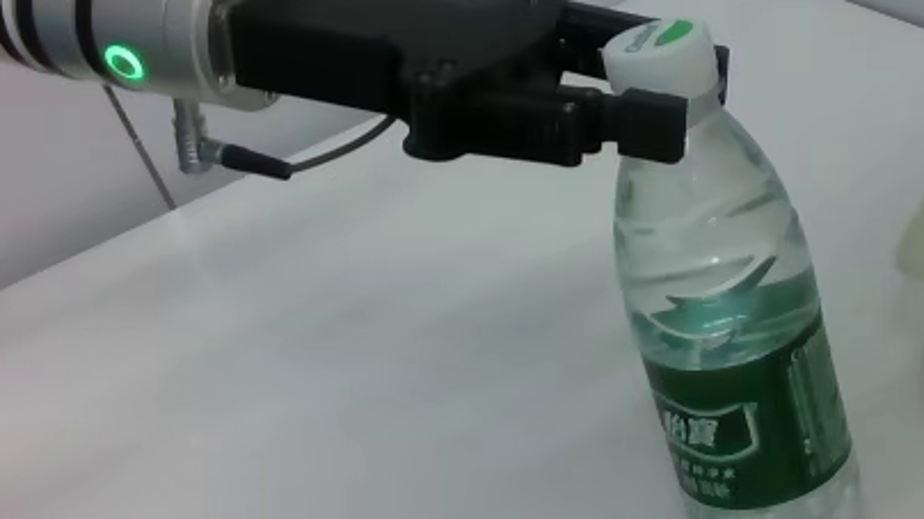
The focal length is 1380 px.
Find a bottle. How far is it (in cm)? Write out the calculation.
Pixel: (717, 282)
Endpoints: (629, 317), (813, 271)
Size in pixels = √((813 − 629)² + (317 − 271)²) = 190 px
Real size ≈ 5.8 cm
Depth = focal length × real size / size in pixels = 1380 × 5.8 / 190 = 42.1 cm
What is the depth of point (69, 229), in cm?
84.3
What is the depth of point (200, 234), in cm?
80.4
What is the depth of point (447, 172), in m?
0.786
